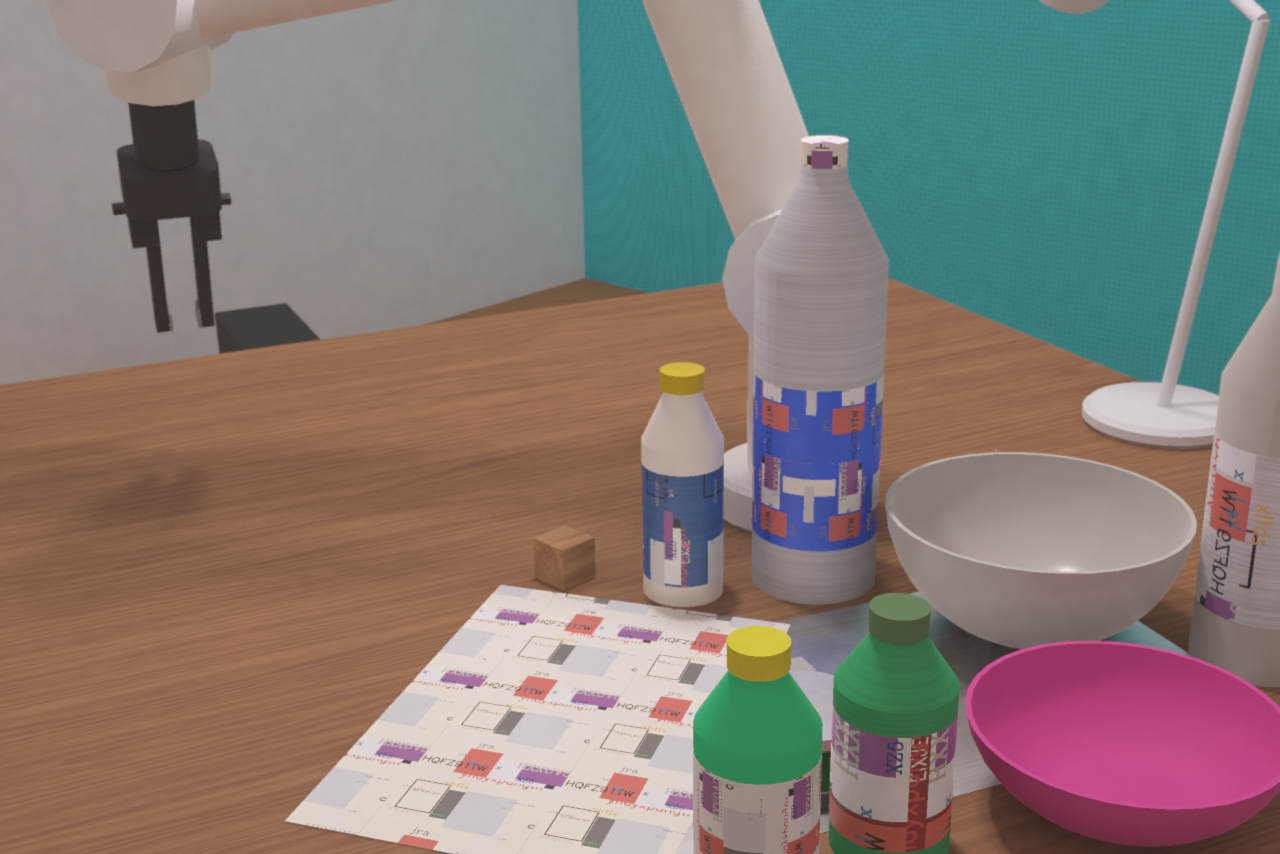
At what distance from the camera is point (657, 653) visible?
39.44 inches

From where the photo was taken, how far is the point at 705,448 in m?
1.028

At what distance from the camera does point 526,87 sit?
15.586ft

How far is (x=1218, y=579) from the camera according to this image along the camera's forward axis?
0.949 meters

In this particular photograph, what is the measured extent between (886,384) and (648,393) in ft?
0.756

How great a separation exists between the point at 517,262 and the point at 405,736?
4.048 m

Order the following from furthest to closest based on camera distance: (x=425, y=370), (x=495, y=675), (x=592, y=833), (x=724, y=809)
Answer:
(x=425, y=370) > (x=495, y=675) > (x=592, y=833) > (x=724, y=809)

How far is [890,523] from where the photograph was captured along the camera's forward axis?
100.4 cm

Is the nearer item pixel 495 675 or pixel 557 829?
pixel 557 829

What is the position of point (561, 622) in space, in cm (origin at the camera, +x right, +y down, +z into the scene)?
(-5.3, 13.2, 104.4)

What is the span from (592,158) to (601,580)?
13.073ft

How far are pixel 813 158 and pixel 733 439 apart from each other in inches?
16.43

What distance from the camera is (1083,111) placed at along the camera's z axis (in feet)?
12.438

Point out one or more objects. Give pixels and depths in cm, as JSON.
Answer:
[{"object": "block", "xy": [564, 557], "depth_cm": 108.2}, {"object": "bottle", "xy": [682, 493], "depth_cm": 103.4}]

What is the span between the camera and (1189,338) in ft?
12.349

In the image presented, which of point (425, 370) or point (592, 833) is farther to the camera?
point (425, 370)

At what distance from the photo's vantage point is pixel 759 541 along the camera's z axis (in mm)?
1076

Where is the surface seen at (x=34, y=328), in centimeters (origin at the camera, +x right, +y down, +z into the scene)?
(-146.2, -23.8, 374.0)
